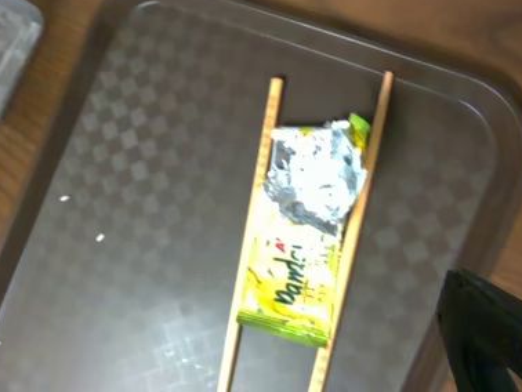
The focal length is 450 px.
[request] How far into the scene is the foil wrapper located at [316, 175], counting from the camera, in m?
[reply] 0.266
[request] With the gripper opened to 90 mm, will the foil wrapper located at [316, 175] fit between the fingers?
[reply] yep
